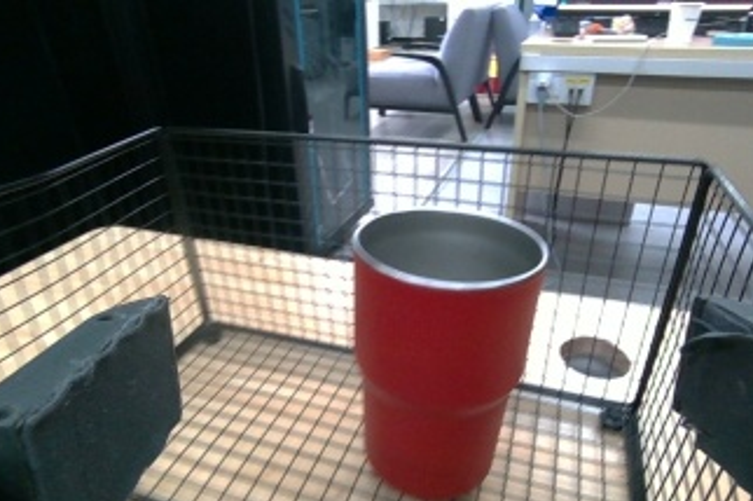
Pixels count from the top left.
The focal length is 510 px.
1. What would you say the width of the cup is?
~7.5 centimeters
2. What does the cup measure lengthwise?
~14.2 centimeters
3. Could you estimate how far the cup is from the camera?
~20.1 centimeters
